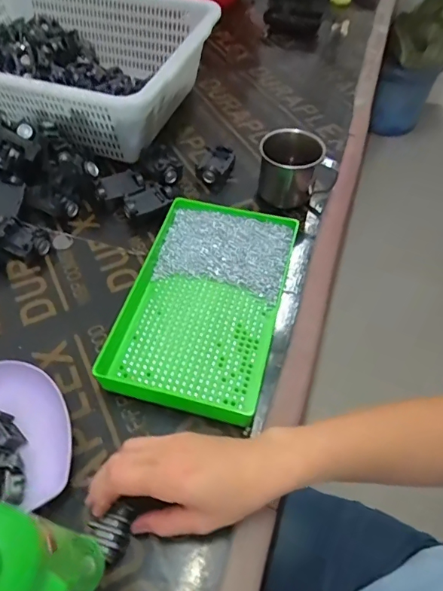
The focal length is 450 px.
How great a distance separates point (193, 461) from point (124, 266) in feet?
0.881

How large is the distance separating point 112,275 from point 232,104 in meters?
0.399

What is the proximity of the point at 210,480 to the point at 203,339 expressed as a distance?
16.3 centimetres

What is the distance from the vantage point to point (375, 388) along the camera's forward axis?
6.312 ft

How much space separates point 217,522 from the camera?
319 mm

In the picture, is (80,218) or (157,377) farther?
(80,218)

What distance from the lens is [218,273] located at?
1.611ft

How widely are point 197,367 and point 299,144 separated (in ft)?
1.028

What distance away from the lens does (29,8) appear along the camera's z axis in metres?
0.768

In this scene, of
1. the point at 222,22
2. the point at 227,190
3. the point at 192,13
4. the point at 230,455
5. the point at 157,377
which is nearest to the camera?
the point at 230,455

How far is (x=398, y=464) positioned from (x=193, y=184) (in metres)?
0.415

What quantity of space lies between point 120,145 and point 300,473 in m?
0.469

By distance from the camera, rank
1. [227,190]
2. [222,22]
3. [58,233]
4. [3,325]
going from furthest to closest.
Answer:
[222,22], [227,190], [58,233], [3,325]

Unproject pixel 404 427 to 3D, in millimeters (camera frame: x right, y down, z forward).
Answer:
(148, 107, 365)

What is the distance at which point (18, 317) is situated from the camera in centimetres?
47.1

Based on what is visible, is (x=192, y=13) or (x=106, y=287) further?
(x=192, y=13)

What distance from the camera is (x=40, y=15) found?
76.8 cm

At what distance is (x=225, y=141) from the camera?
2.269 ft

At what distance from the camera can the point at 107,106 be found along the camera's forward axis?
0.536 meters

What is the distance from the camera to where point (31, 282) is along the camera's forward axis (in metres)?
0.500

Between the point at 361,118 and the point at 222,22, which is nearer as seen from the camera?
the point at 361,118

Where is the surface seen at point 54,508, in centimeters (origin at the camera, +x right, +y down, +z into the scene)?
(-13.8, 17.6, 35.9)

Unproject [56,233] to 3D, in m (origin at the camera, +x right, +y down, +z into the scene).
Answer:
(-0.207, -0.077, 0.553)
